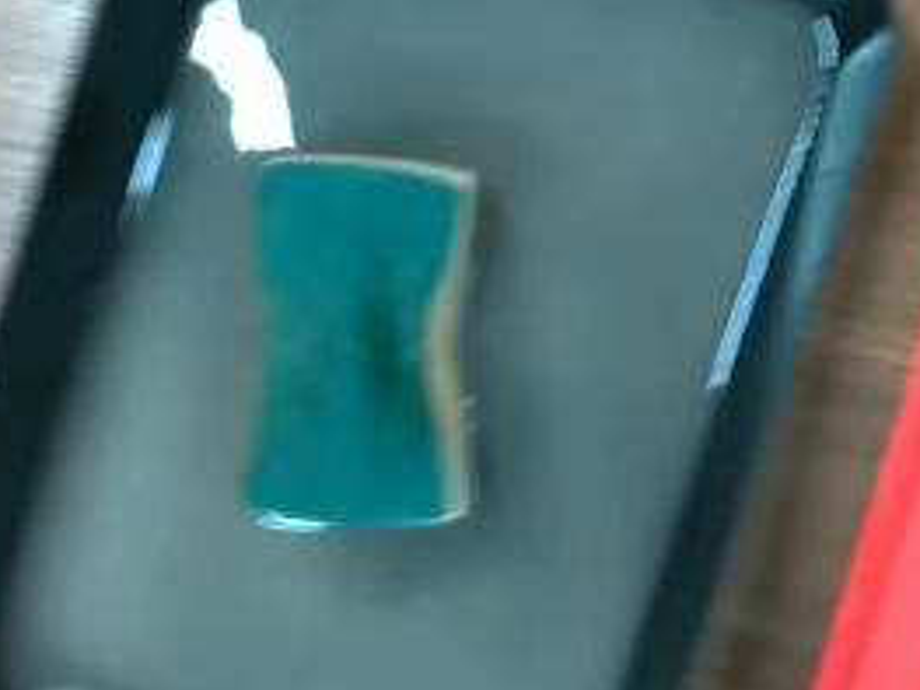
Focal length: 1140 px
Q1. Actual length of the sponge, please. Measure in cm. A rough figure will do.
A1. 9 cm.

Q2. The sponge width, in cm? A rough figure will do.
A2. 5 cm.

